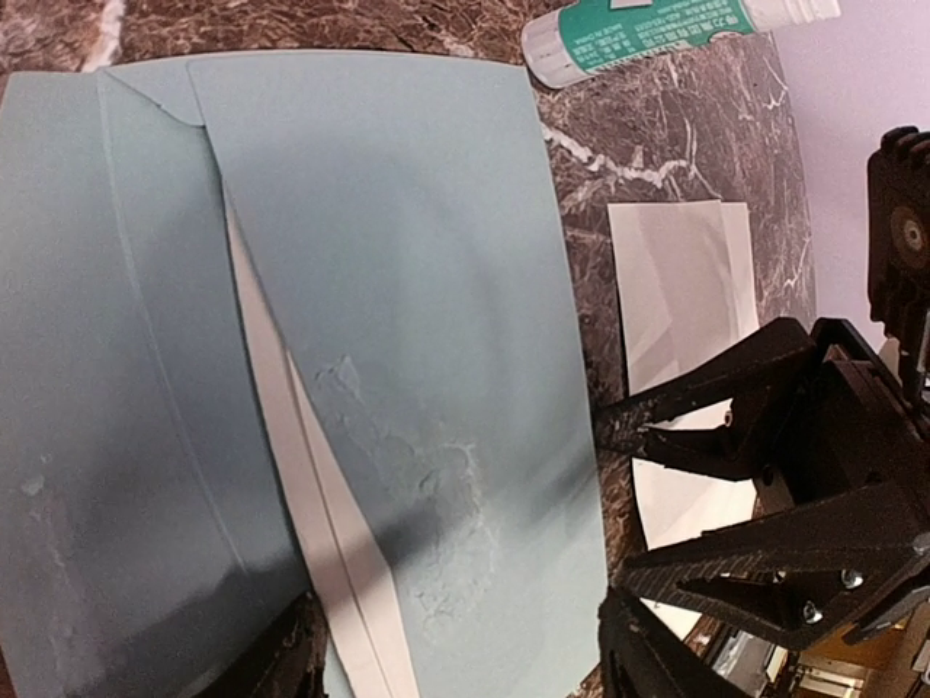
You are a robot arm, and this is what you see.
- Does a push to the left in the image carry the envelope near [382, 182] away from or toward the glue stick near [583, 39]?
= away from
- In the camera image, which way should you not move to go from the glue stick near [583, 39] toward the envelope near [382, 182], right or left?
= right
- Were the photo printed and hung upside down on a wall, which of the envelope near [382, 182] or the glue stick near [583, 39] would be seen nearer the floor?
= the glue stick
